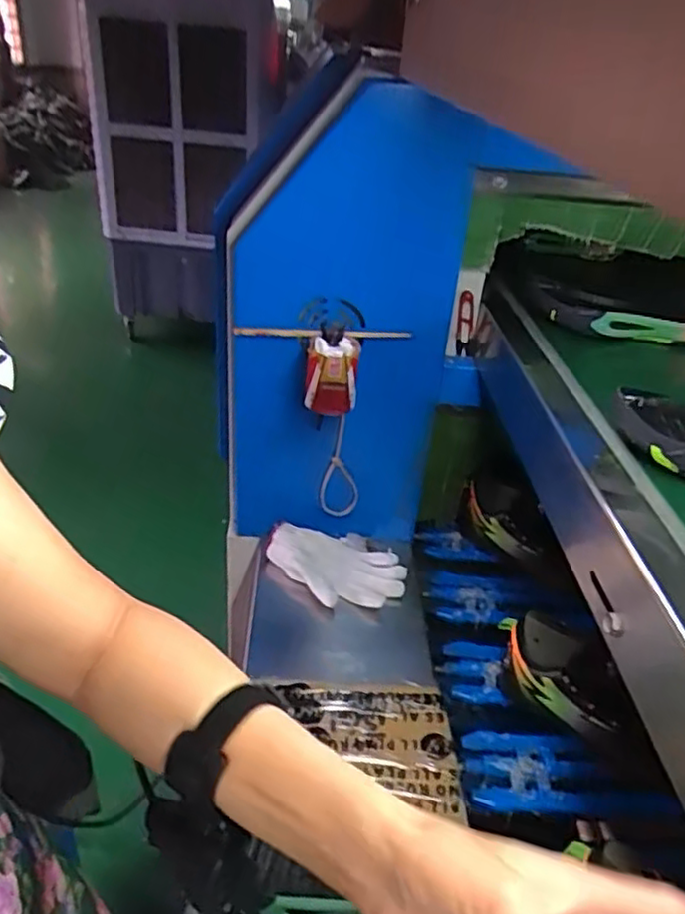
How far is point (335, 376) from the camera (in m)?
0.837
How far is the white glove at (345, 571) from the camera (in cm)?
96.1
